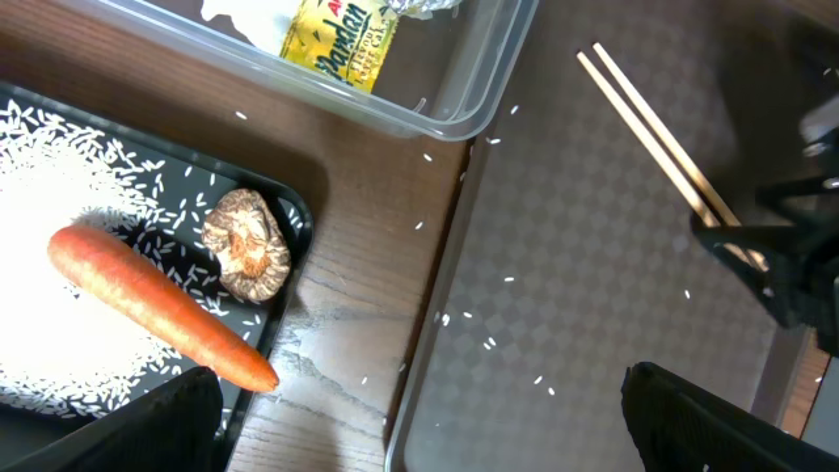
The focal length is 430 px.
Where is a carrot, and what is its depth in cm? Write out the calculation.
Position in the image: (100, 264)
Edge pixels: (55, 235), (278, 379)
Size in the image = √((278 − 55)² + (379 − 235)²) = 265 px
Physical size ≈ 13.2 cm
Depth = focal length × physical size ÷ size in the image = 430 × 13.2 ÷ 265 = 21.4 cm
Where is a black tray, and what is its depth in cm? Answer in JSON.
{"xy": [30, 430], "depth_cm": 23.7}
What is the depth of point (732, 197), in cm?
31.6
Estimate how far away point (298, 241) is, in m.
0.26
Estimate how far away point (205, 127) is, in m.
0.25
